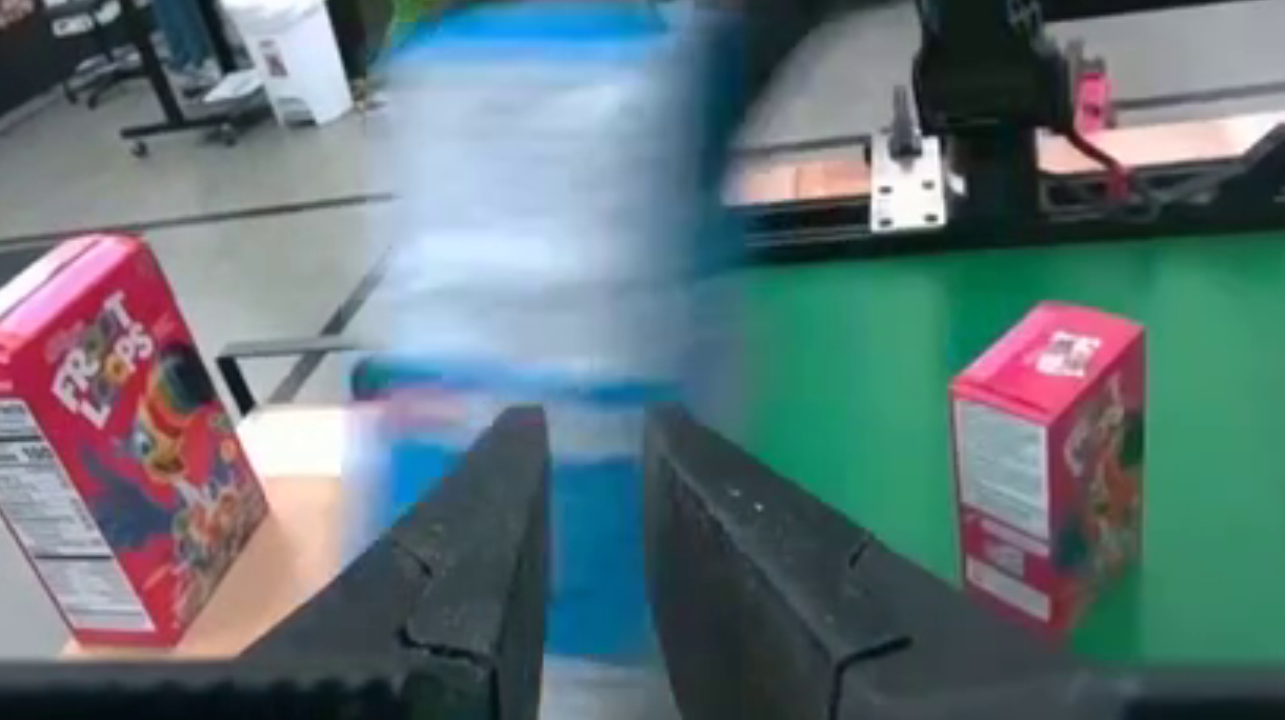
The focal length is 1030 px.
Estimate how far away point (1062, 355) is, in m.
0.394
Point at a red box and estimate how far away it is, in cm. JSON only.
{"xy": [67, 383], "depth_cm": 31.1}
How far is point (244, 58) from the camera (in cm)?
460.9
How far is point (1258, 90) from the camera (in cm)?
253.4
